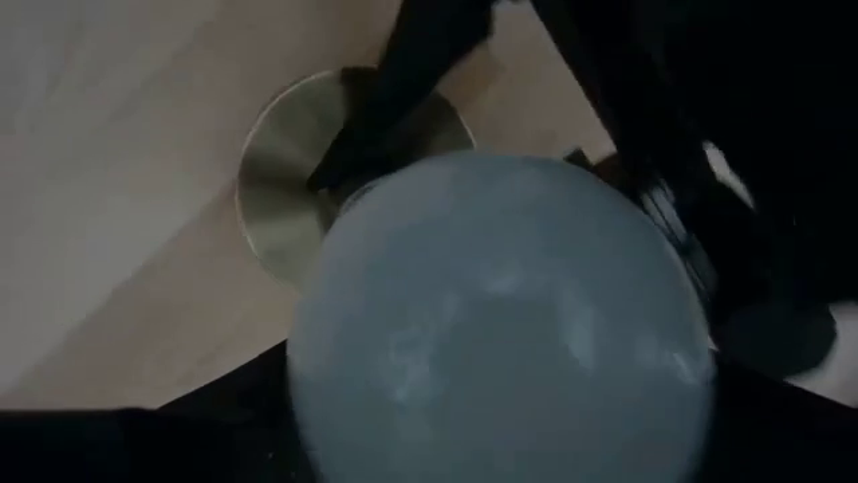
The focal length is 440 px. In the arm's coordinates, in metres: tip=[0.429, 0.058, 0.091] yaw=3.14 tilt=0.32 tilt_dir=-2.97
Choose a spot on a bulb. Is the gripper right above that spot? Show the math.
Bulb: pixel (496, 322)
Going straight down, the gripper lands at: (472, 318)
Offset right in the image ≈ -0.014 m (measured parallel to the ground, though from here the point appears right of the landing spot)
Offset up in the image ≈ 0.021 m
Image right, in the arm's axes = (cos(yaw), sin(yaw)) = (cos(3.14), sin(3.14)) = (-1.000, 0.002)
Image up, in the arm's axes = (-sin(yaw), cos(yaw)) = (-0.002, -1.000)
Move = offset right × image right + offset up × image up = -0.014 × (-1.000, 0.002) + 0.021 × (-0.002, -1.000) = (0.014, -0.021) m
Goal = tip + move = (0.429, 0.058) + (0.014, -0.021) = (0.443, 0.037) m
Length of the move = √(0.014² + (-0.021)²) = 0.025 m
Lined up (within 0.02 m)? 0.025 ≥ 0.02, so no
